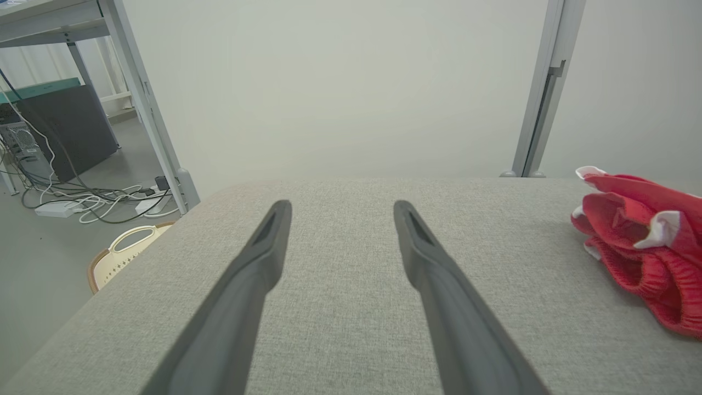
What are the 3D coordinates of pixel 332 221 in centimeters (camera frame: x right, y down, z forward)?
(-2.2, 4.1, 33.9)

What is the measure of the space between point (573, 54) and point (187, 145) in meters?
1.037

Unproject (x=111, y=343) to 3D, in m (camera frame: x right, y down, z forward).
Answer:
(-0.202, 0.131, 0.219)

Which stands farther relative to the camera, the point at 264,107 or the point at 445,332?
the point at 264,107

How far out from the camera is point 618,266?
215mm

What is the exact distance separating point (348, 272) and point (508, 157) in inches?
24.05

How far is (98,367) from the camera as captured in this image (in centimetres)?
20.1

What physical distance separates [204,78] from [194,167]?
300mm

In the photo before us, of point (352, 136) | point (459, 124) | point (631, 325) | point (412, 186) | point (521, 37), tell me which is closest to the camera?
point (631, 325)

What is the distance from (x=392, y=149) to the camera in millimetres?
729

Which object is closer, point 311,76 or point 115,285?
point 115,285

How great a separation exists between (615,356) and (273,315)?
0.250 m

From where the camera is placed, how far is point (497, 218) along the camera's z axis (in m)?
0.314

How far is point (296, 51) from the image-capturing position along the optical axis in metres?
0.647

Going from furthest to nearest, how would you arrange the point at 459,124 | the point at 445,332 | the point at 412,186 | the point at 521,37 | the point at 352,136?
1. the point at 352,136
2. the point at 459,124
3. the point at 521,37
4. the point at 412,186
5. the point at 445,332

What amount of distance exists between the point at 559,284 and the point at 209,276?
12.80 inches

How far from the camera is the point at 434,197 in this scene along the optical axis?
1.227 feet

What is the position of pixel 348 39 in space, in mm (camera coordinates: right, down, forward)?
(-3, -344, 616)

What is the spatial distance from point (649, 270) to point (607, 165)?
64.2 centimetres

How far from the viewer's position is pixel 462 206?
0.347 meters

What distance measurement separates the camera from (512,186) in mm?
390

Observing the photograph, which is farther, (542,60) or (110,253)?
(110,253)

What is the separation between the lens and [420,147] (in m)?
0.712
